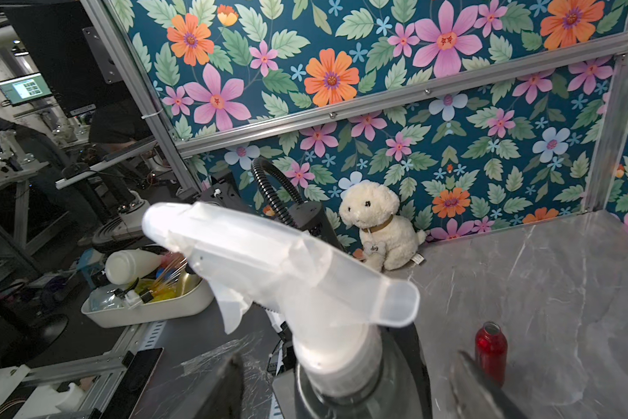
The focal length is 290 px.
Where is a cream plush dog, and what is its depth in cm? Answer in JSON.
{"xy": [368, 209], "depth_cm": 71.1}
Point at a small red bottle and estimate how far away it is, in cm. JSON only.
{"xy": [490, 340], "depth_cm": 45.6}
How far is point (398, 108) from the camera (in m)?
0.677
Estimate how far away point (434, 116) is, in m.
0.687
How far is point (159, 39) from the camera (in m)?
0.594
